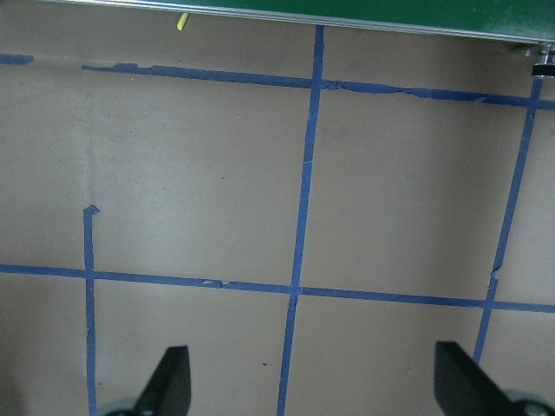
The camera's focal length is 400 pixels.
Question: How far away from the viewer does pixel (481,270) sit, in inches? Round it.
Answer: 19 inches

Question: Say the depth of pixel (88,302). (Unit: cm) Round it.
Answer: 49 centimetres

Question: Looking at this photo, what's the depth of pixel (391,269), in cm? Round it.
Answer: 48 centimetres

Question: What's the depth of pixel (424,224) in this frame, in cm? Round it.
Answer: 47 centimetres

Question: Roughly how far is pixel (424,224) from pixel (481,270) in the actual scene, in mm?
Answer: 94 millimetres

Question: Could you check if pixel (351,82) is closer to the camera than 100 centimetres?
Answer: yes

